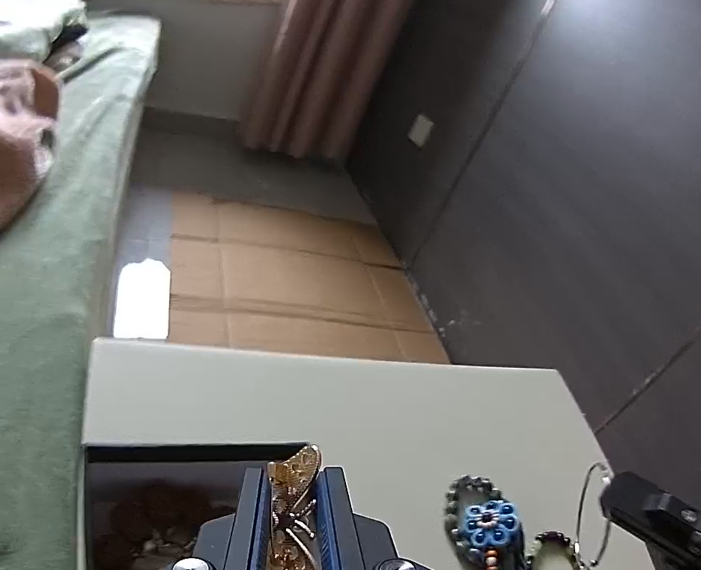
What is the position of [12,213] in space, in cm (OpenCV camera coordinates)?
(-28.6, -7.5, 31.8)

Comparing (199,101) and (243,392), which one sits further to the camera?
(199,101)

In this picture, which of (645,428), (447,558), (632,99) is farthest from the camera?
(632,99)

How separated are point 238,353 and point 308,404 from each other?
6.1cm

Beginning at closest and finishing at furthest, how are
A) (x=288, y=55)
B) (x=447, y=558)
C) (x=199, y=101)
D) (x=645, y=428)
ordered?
(x=447, y=558) < (x=645, y=428) < (x=288, y=55) < (x=199, y=101)

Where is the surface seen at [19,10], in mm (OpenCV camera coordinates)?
(-554, -534, 562)

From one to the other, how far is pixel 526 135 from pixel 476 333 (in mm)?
497

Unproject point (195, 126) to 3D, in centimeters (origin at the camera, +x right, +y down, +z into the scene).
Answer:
(-56.4, -62.1, 161.3)

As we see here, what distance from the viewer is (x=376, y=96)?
1.693 m

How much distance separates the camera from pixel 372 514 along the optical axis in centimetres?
25.4

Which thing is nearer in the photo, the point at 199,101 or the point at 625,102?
the point at 625,102

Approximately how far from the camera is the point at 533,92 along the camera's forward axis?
98.9 cm

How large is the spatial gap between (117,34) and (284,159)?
34.36 inches

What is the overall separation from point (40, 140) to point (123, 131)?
19.4 centimetres

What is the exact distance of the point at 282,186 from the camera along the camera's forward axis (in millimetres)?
1561

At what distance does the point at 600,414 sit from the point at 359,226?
99.3 cm

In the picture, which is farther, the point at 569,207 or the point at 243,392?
the point at 569,207

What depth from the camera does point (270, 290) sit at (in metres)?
1.111

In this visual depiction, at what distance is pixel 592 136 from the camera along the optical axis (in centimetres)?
83.7

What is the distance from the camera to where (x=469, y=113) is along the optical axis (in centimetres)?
120.3

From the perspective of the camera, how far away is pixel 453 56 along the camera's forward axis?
1.281m

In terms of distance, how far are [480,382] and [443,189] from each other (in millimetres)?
969

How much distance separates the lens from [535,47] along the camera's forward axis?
3.225ft
